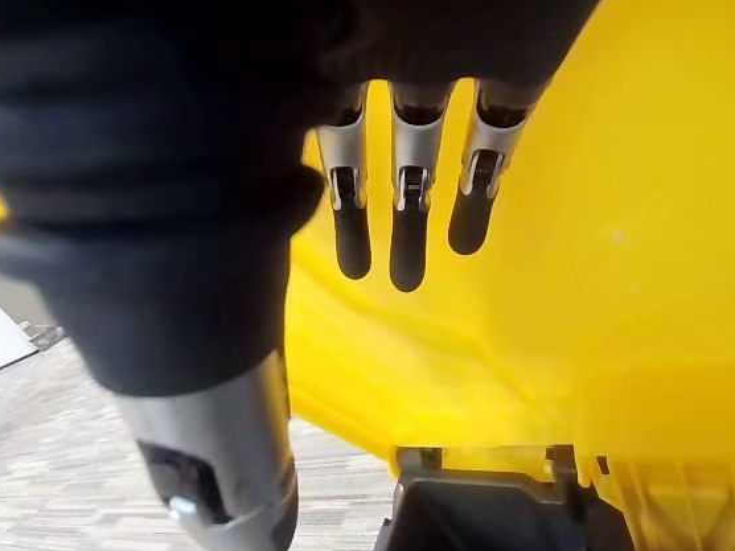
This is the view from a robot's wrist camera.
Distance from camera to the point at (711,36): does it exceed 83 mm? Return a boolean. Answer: True
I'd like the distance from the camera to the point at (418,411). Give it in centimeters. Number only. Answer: 23.8
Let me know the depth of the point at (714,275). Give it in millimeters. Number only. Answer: 151
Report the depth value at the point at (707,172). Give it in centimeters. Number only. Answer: 13.5
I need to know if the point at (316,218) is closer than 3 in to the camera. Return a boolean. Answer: False
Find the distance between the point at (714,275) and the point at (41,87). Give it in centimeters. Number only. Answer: 20.0
